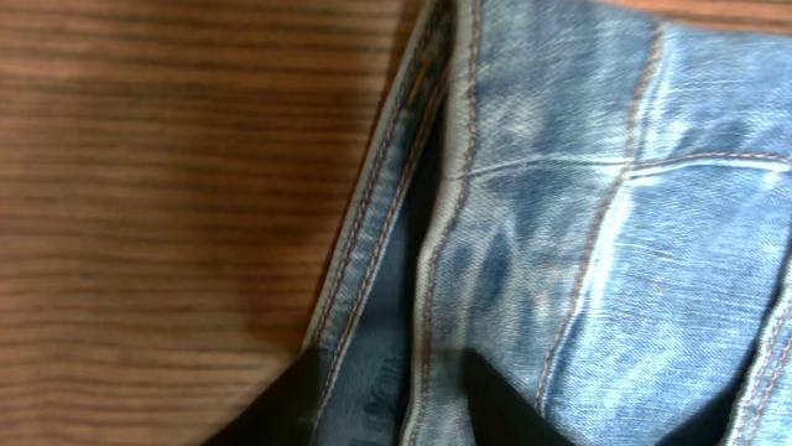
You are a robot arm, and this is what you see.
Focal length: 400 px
Q1. the denim at (564, 237) relative to the jaws, all three axes please
A1. Right: 40 millimeters, up: 29 millimeters, forward: 11 millimeters

